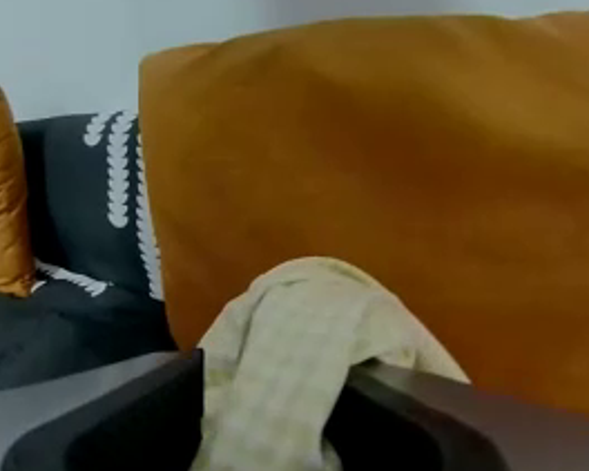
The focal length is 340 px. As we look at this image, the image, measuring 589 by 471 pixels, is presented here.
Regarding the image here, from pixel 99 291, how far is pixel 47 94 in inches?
14.30

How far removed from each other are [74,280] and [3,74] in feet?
1.533

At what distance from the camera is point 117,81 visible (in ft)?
1.374

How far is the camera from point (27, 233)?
482 millimetres

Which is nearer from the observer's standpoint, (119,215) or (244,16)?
(244,16)

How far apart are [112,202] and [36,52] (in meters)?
0.330

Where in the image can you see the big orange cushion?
(440, 199)

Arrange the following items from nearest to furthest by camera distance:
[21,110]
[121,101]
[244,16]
[244,16] → [121,101] → [21,110]

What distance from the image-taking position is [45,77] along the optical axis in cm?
45.9

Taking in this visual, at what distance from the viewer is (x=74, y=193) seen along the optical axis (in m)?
0.474

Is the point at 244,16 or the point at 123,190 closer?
the point at 244,16

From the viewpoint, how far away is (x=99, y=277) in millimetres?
511

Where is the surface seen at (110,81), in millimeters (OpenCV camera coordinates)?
(-273, -223, 421)

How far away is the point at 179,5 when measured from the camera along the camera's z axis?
33.3 cm

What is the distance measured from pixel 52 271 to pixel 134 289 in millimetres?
198

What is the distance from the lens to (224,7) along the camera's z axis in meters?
0.320

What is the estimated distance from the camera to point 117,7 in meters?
0.358

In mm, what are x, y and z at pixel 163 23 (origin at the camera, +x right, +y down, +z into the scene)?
(-163, -264, 351)
